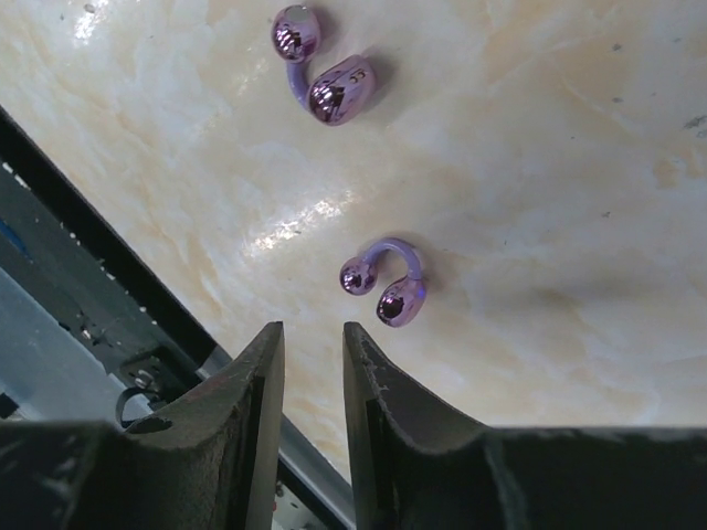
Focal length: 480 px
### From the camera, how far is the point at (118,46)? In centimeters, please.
15.4 cm, roughly.

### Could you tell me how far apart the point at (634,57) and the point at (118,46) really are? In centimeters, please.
That's roughly 14.9 cm.

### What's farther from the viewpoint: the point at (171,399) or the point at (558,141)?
The point at (171,399).

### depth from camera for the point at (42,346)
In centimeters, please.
It's 37.3 cm away.

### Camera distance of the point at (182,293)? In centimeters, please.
Estimated at 23.7 cm.

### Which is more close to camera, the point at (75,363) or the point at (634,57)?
Pretty sure it's the point at (634,57).

